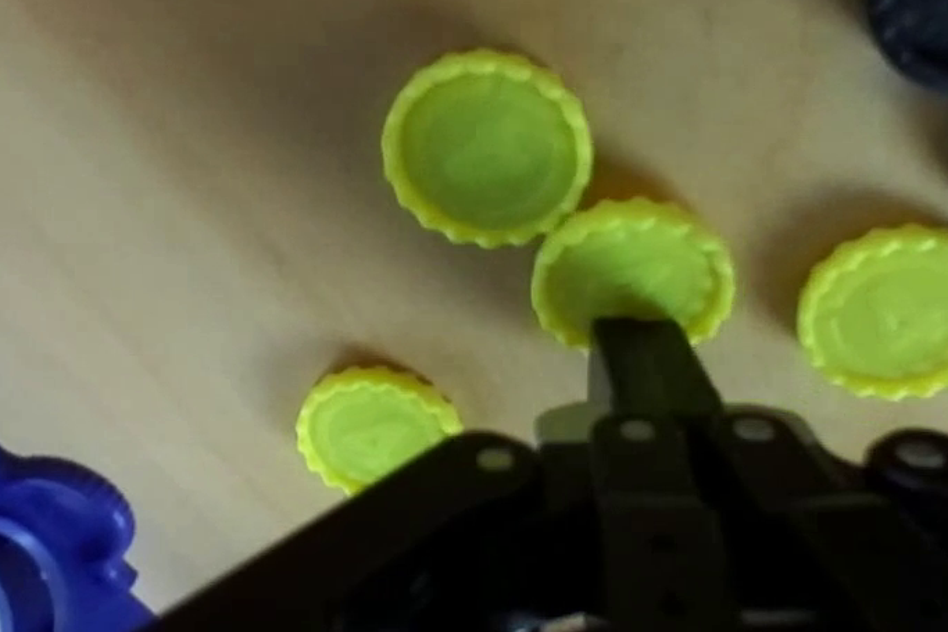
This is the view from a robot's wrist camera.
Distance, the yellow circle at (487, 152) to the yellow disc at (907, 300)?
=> It comes to 7.0 cm.
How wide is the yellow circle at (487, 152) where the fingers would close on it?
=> Looks like 3.1 cm.
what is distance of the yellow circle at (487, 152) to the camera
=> It's about 15.3 cm away.
